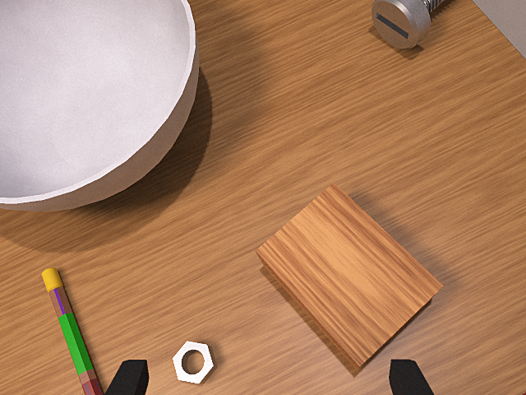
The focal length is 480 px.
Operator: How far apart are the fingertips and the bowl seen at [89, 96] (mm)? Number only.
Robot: 267
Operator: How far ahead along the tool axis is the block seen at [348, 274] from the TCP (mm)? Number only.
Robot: 104
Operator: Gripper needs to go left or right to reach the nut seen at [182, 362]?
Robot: left
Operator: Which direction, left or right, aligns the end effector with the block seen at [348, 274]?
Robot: right
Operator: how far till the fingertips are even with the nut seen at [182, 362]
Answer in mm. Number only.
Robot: 99
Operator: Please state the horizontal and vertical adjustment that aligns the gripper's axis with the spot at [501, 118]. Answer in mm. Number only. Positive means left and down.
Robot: -140, -15
